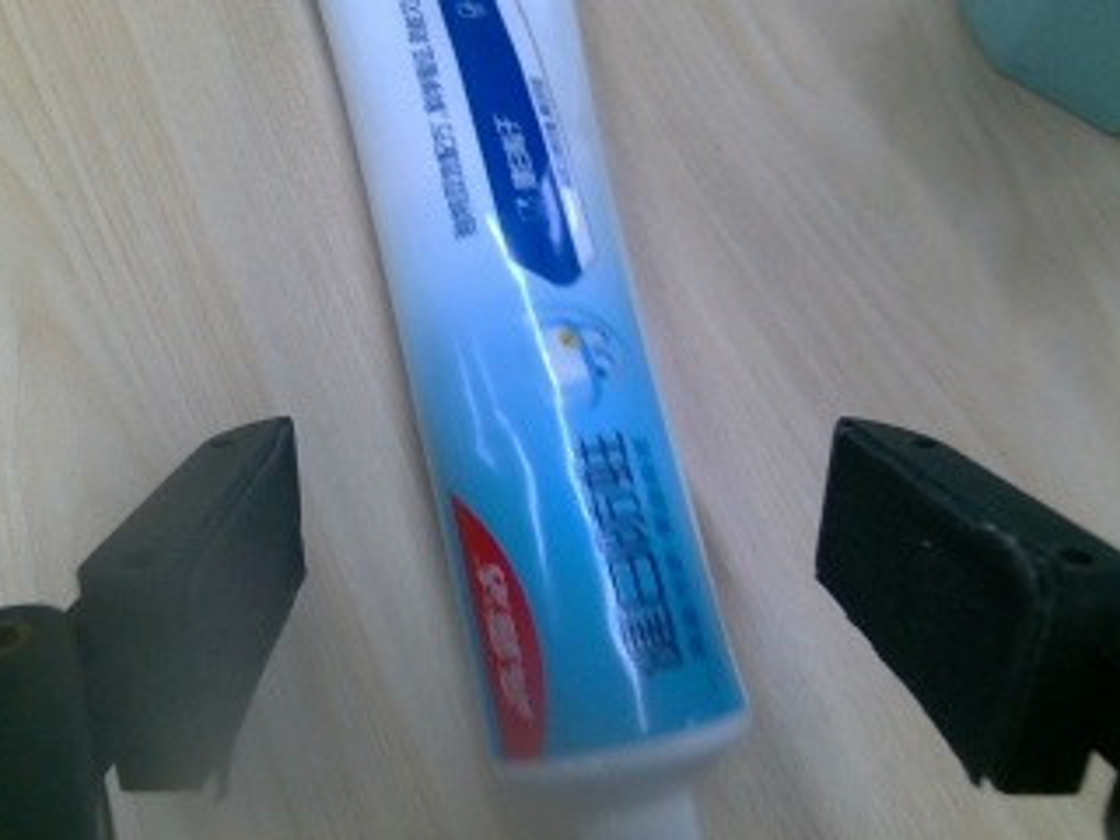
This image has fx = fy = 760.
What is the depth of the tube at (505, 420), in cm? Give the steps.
Real span ≈ 3.6 cm
Opposite edges: (421, 440), (656, 385)
Span in pixels = sqrt((656 - 421)^2 + (440 - 385)^2) = 241 px
Depth = focal length * real span / span in pixels = 760 * 3.6 / 241 = 11.4 cm
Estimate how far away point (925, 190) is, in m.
0.153
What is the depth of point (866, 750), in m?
0.130
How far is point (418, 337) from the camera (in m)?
0.119
